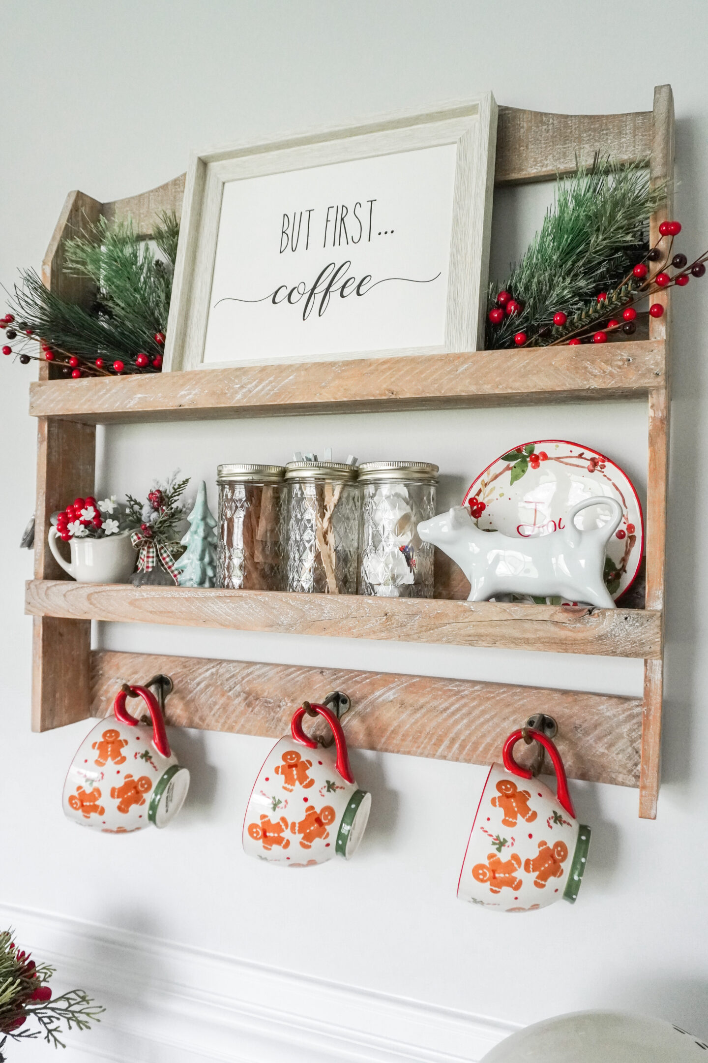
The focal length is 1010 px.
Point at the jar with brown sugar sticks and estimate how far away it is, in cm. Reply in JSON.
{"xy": [323, 526], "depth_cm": 91.3}
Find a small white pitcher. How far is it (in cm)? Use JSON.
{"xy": [97, 558], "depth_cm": 100.0}
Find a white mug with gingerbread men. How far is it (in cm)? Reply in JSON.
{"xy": [523, 838], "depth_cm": 83.2}
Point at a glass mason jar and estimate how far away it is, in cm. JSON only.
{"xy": [396, 528], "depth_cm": 89.4}
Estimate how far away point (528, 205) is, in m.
0.931
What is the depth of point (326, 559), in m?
0.909
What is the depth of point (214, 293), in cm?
98.4
